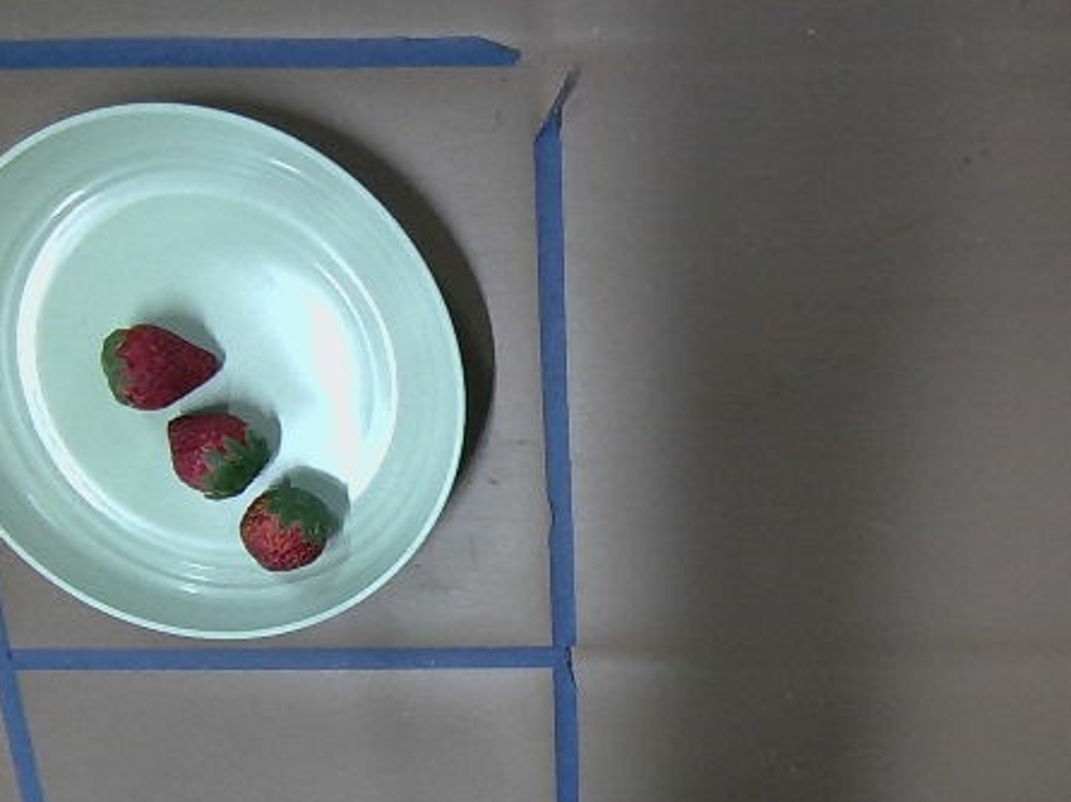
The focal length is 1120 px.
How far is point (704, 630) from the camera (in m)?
0.47
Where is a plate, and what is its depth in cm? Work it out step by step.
Pixel: (231, 217)
Opposite edges: (12, 550), (370, 192)
Span in pixels = sqrt((370 - 12)^2 + (550 - 192)^2) = 506 px
Physical span: about 19.5 cm
Depth = focal length * physical span / span in pixels = 1120 * 19.5 / 506 = 43.2 cm
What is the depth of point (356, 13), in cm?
39.0
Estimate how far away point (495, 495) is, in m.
0.45
